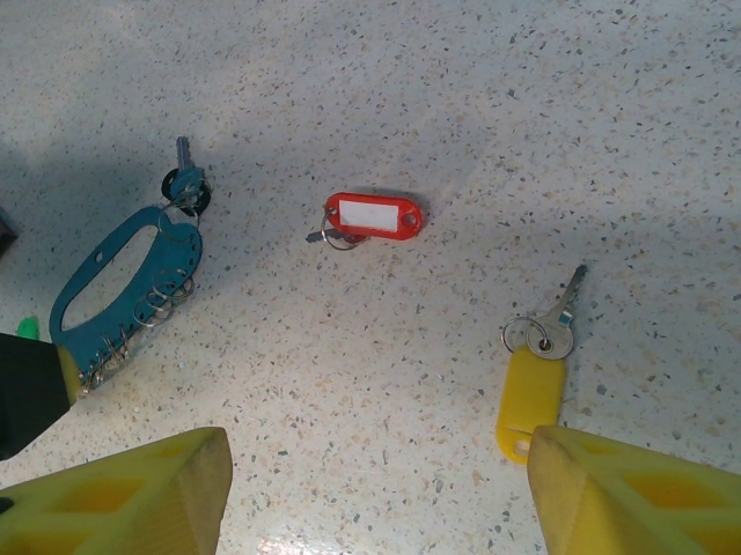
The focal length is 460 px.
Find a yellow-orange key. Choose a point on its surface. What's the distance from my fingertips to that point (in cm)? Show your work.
Where the fingertips would meet: pixel (378, 450), depth ≈ 9.3 cm
Yellow-orange key: pixel (534, 386), depth ≈ 18.3 cm
Forward = object depth − fingertip depth = 18.3 − 9.3 = 9.0 cm
Right of the fingertips ≈ 6.4 cm
Down from the fingertips ≈ 0.8 cm
Total distance = √(forward² + right² + down²) = √(9.0² + 6.4² + 0.8²) = 11.1 cm
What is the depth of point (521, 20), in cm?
23.0
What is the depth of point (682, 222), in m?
0.179
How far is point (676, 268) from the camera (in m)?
0.176
